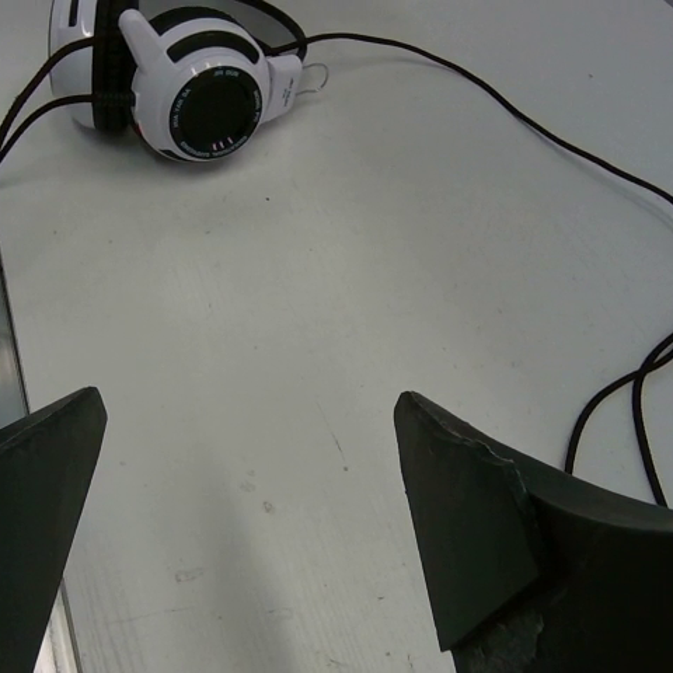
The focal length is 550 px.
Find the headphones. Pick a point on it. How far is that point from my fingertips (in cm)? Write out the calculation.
Where the fingertips would meet: at (247, 406), depth ≈ 14.9 cm
Headphones: at (181, 76), depth ≈ 32.9 cm
Forward = object depth - fingertip depth = 32.9 - 14.9 = 18.0 cm
Right of the fingertips ≈ -4.8 cm
Down from the fingertips ≈ -17.9 cm
Distance = √(forward² + right² + down²) = √(18.0² + (-4.8)² + (-17.9)²) = 25.8 cm
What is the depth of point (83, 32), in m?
0.341
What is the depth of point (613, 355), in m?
0.352
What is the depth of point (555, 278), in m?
0.380
